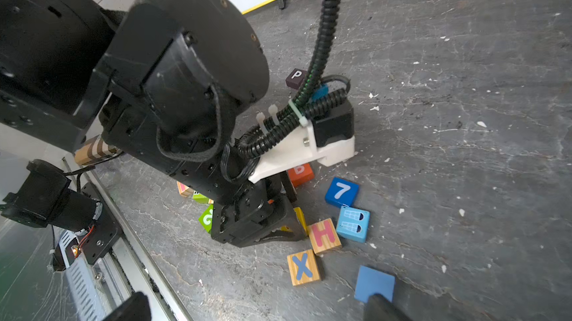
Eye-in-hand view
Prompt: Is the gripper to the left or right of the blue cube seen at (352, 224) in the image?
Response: left

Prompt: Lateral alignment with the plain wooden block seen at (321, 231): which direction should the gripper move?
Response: right

